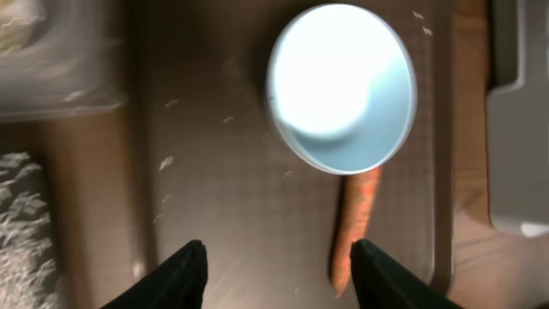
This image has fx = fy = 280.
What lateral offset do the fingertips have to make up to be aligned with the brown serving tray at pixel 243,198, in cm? left: 2.6
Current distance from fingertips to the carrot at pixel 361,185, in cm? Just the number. 15.5
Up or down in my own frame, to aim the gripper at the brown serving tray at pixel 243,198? down
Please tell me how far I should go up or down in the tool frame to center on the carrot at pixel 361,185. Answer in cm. down: 5.4
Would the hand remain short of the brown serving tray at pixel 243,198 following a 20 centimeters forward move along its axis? Nope.
